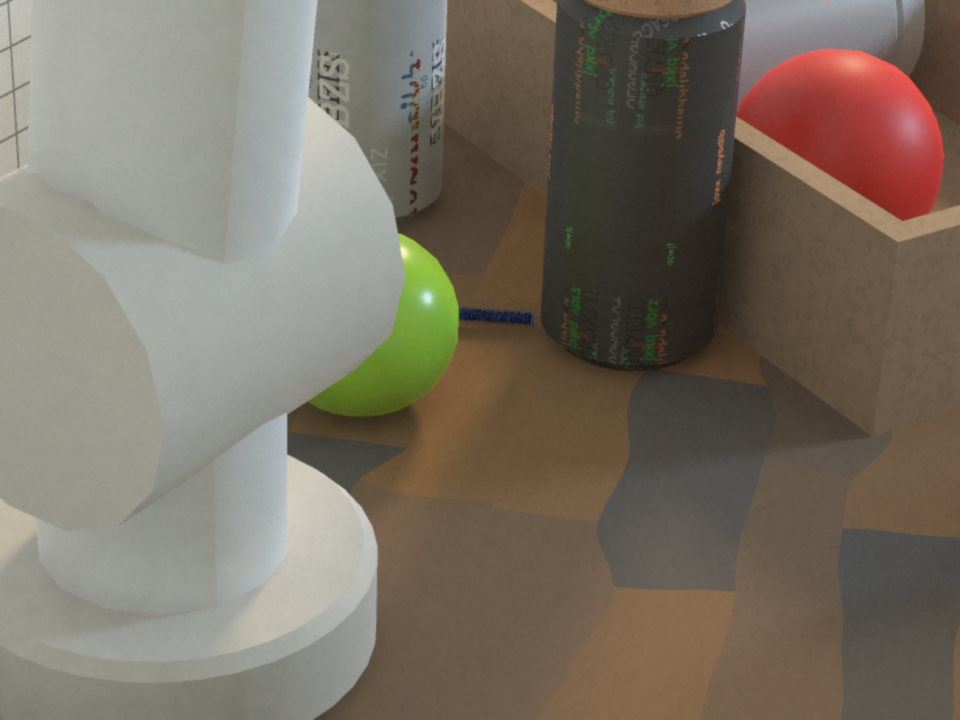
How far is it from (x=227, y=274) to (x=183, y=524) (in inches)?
3.13

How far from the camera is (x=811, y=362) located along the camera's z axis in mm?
897

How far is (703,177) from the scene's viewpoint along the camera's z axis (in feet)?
2.86

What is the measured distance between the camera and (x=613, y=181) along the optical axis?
2.845 ft

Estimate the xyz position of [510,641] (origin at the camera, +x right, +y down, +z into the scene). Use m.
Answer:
(0.009, 0.084, 0.770)

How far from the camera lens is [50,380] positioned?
0.67 m

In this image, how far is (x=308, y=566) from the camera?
2.427ft

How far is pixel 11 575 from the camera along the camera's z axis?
73.1cm

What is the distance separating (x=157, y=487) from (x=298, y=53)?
0.383 feet

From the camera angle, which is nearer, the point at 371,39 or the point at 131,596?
the point at 131,596

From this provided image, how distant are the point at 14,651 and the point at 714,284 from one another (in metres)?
0.31

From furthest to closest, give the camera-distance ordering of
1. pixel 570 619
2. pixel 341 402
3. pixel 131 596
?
pixel 341 402
pixel 570 619
pixel 131 596

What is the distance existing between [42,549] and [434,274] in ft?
0.61

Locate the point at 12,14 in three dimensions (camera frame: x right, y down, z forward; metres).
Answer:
(-0.231, -0.171, 1.272)

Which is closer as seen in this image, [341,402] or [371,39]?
[341,402]

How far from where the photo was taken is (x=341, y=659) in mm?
731

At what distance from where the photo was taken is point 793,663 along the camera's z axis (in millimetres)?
766

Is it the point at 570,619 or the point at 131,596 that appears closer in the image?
the point at 131,596

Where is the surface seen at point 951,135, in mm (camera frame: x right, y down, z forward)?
(198, -94, 1080)

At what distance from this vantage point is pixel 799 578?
80.4 centimetres

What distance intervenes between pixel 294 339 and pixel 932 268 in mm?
263

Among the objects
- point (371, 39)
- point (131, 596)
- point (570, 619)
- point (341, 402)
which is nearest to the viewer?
point (131, 596)

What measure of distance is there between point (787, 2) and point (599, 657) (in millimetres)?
355
